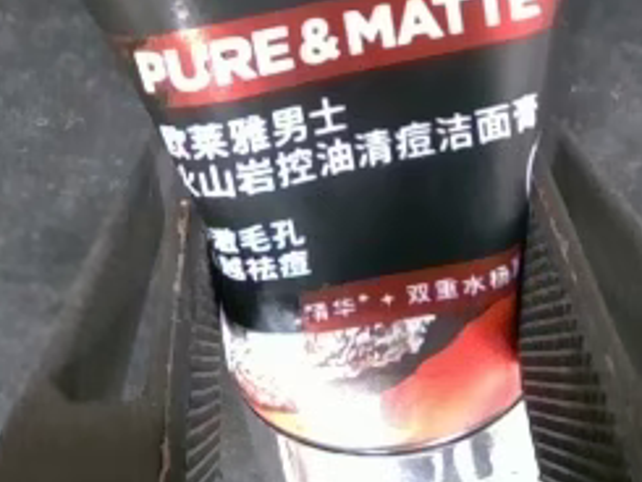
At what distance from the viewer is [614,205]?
0.097 m

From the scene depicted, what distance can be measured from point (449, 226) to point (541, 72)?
20 millimetres

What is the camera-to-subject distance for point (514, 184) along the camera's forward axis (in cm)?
9.7

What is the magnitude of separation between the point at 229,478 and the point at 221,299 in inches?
3.98

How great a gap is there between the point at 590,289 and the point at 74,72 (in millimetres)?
72

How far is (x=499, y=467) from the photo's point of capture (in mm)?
116

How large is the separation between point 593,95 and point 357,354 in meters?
0.068

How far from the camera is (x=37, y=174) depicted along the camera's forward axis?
12.3 centimetres

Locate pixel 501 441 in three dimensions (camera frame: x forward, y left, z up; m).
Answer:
(0.114, -0.023, -0.026)

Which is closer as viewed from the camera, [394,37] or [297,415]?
[394,37]

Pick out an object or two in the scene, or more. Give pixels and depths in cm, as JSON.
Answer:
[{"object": "black-and-red tube", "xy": [336, 85], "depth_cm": 8.7}]

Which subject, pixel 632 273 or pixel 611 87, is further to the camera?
pixel 611 87

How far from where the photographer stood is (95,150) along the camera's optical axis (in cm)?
12.3

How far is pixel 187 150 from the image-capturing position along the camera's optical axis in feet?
0.297

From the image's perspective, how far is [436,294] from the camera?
0.100 meters

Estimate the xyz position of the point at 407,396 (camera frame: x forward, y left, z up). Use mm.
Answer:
(106, -10, -19)

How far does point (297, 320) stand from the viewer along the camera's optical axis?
0.326ft
